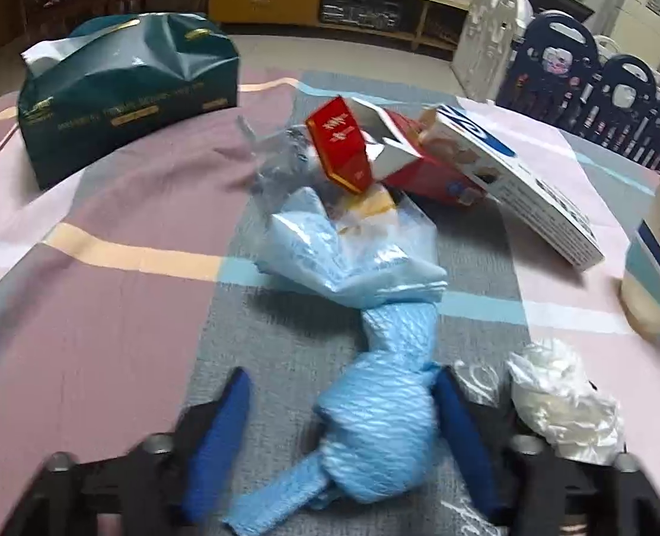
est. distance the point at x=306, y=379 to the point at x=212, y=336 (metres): 0.043
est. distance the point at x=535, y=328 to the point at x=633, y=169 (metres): 0.364
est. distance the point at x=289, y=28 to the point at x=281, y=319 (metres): 2.244
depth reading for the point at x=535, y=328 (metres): 0.166
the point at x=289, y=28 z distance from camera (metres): 1.840
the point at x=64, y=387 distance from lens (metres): 0.118
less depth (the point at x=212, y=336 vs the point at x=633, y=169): point at x=212, y=336
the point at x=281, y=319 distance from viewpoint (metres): 0.154
